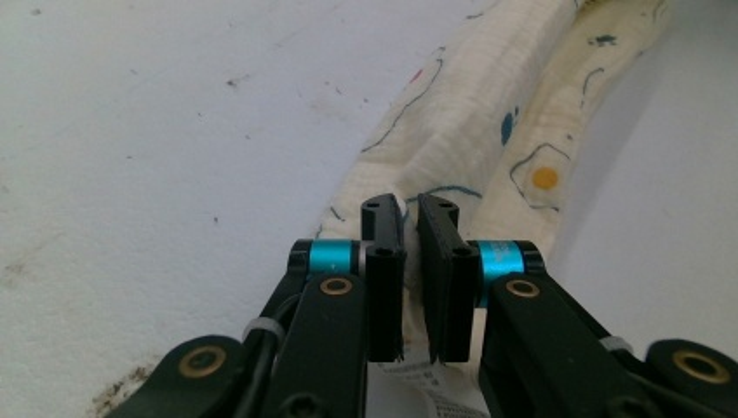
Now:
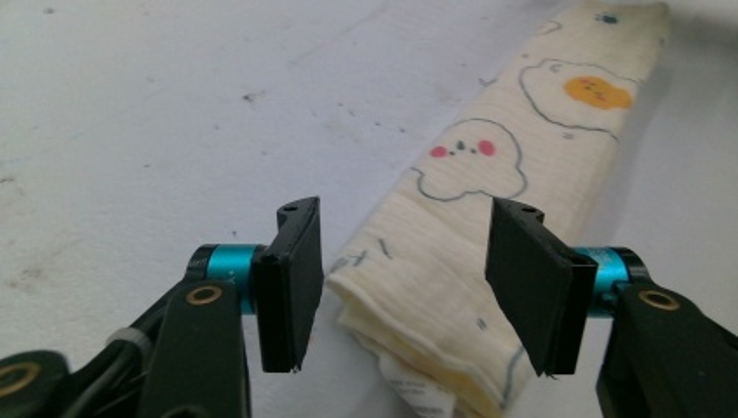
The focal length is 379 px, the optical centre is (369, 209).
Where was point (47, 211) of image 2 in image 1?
[31, 207]
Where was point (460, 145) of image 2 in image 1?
moved
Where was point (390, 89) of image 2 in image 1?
[379, 64]
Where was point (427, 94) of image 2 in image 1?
[418, 67]
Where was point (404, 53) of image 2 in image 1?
[394, 26]
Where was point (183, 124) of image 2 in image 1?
[166, 113]
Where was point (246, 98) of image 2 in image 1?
[229, 83]
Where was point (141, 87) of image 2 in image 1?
[125, 80]
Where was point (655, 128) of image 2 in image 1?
[671, 85]
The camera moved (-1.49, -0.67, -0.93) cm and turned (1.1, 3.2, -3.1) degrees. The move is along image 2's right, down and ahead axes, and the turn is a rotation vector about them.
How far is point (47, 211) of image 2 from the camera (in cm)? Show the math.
In image 1: (31, 207)
Lens distortion: small
With the camera's turn undone = (31, 207) rotated by (-1.1, -3.2, 3.1) degrees = (-8, 195)
Shift in x = -8 − 47 = -55 px
Pixels from centre = -8 − 369 = -377 px
Depth = (focal length × move right − pixels from centre × move ahead) ÷ shift = (379 × (-1.49) − (-377) × (-0.93)) ÷ (-55) = (-564.71 − 350.61) ÷ (-55) = -915.32 ÷ (-55) = 16.6 cm
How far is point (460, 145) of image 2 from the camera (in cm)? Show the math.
In image 1: it moved, so can't triangulate
Estimated depth ≈ 17.7 cm
